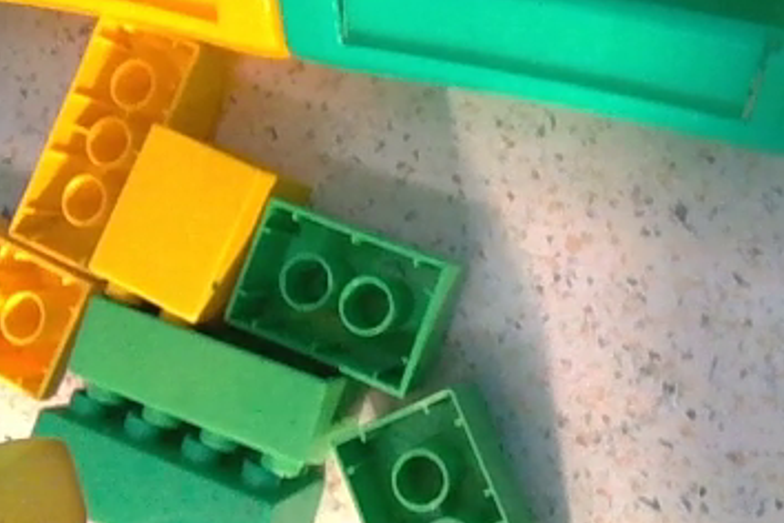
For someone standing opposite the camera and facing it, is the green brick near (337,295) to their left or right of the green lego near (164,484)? left
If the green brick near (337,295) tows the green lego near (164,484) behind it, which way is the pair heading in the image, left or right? right
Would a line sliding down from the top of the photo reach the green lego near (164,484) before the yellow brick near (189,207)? no
